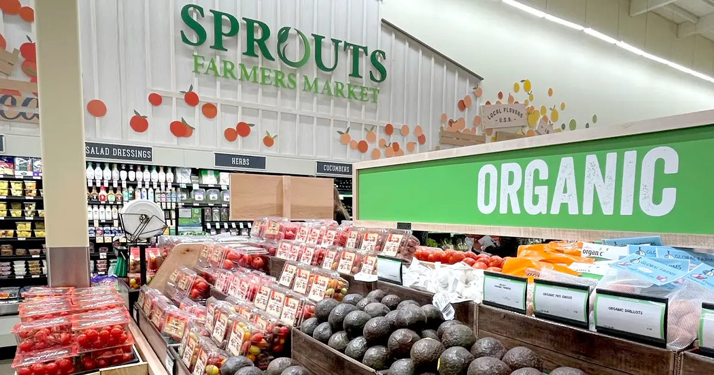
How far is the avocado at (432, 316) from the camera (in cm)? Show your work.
Edges: (428, 303), (436, 329)
Actual size ≈ 8.3 cm
Size in the image = √((436 − 428)² + (329 − 303)²) = 27 px
Focal length ≈ 390 px
Depth = focal length × actual size / size in the image = 390 × 8.3 / 27 = 119.9 cm
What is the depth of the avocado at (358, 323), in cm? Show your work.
Edges: (363, 311), (349, 336)
Actual size ≈ 9.3 cm
Size in the image = √((363 − 349)² + (336 − 311)²) = 29 px
Depth = focal length × actual size / size in the image = 390 × 9.3 / 29 = 125.1 cm
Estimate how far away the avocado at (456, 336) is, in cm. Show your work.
Edges: (441, 338), (476, 338)
Actual size ≈ 9.5 cm
Size in the image = 476 − 441 = 35 px
Depth = focal length × actual size / size in the image = 390 × 9.5 / 35 = 105.9 cm
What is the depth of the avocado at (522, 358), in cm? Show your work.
Edges: (502, 360), (536, 356)
Actual size ≈ 8.2 cm
Size in the image = √((536 − 502)² + (360 − 356)²) = 34 px
Depth = focal length × actual size / size in the image = 390 × 8.2 / 34 = 94.1 cm
